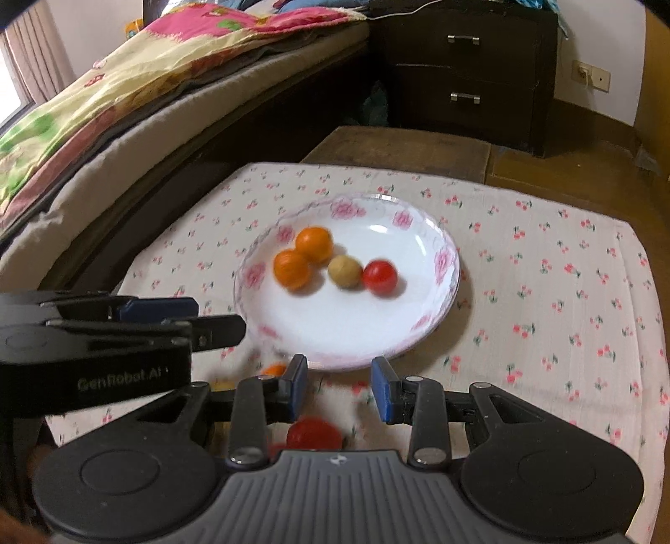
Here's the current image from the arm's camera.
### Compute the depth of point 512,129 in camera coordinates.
around 77.1cm

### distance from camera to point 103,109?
around 27.8cm

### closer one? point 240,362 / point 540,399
point 540,399

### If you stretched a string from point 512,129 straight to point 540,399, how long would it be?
around 92.6cm

